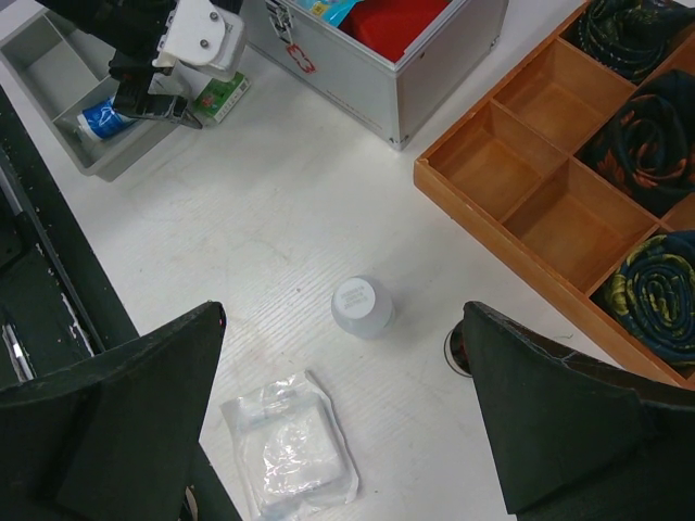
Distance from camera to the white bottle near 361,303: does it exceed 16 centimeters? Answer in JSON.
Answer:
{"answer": true}
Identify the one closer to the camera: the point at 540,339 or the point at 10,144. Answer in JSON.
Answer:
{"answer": "point at 540,339"}
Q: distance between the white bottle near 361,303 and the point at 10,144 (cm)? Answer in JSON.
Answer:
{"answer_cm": 50}
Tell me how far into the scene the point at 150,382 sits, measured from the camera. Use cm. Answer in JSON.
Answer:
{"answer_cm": 9}
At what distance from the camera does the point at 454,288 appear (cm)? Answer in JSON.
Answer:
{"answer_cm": 38}
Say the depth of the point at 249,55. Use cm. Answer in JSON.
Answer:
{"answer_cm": 48}
